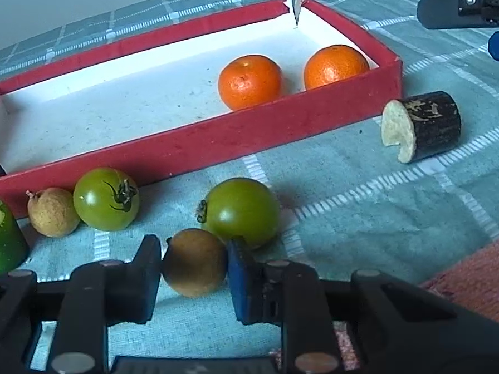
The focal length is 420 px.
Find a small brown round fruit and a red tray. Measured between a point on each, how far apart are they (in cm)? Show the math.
Small brown round fruit: at (194, 261), depth ≈ 15.5 cm
Red tray: at (180, 142), depth ≈ 22.8 cm
Difference across the image ≈ 4.7 cm
Depth difference = 22.8 − 15.5 = 7.3 cm
Straight-line distance = √(difference across the image² + depth difference²) = √(4.7² + 7.3²) = 8.7 cm
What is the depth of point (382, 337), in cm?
6.8
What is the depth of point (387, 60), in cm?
25.2
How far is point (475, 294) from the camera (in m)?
0.116
